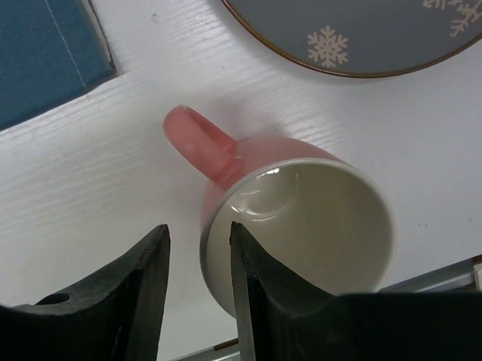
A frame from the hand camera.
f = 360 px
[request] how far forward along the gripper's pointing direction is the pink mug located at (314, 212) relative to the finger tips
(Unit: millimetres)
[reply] The axial distance from the jaws to the pink mug located at (314, 212) is 44 mm.
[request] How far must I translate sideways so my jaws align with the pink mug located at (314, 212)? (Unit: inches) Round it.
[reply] To line the gripper up with the pink mug located at (314, 212), it needs to move 3 in right.
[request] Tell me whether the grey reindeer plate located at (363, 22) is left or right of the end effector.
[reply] With the gripper as reference, the grey reindeer plate located at (363, 22) sits to the right.
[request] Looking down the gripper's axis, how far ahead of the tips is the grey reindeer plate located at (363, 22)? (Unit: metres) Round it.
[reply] Projected onto the approach axis, the distance from the fingertips to the grey reindeer plate located at (363, 22) comes to 0.12 m.
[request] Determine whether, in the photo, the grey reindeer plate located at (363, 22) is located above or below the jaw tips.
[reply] In the photo, the grey reindeer plate located at (363, 22) is above the jaw tips.
